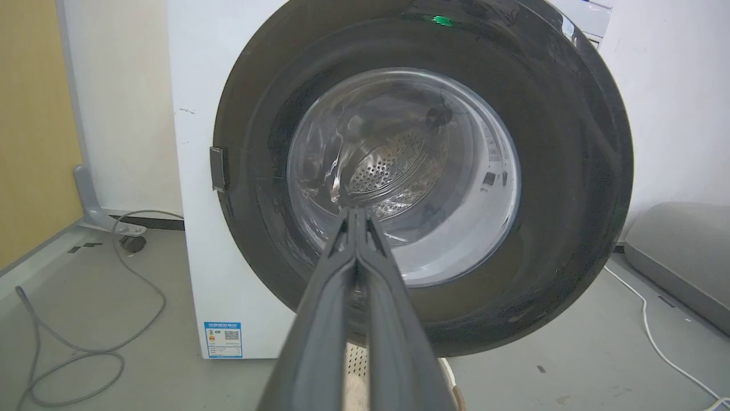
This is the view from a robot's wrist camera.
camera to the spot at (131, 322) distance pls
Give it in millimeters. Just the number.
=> 666
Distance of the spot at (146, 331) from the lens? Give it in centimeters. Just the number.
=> 65
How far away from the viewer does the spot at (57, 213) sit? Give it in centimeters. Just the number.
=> 77
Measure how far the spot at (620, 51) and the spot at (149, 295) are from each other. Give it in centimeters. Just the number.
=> 163
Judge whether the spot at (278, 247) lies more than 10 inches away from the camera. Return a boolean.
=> True
